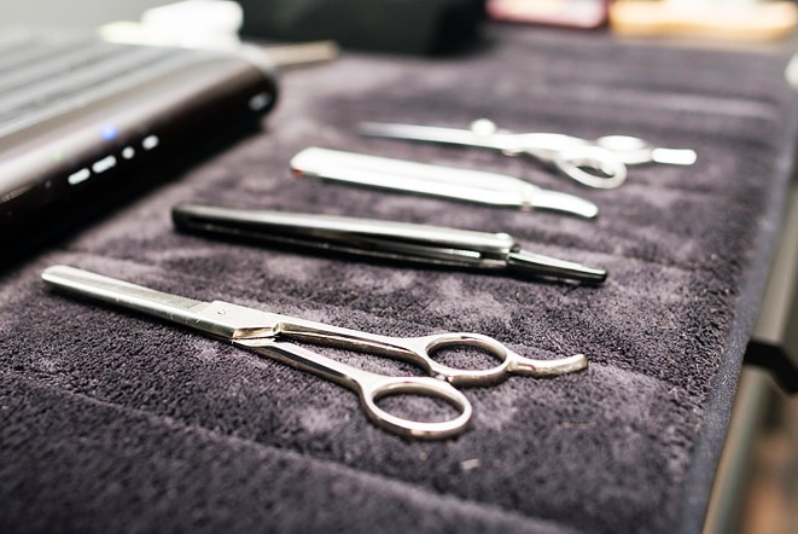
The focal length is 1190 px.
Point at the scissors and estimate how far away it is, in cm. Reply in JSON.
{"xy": [313, 332], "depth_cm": 36.0}
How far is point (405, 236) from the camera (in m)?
0.406
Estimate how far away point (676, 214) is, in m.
0.454
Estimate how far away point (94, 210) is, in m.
0.450
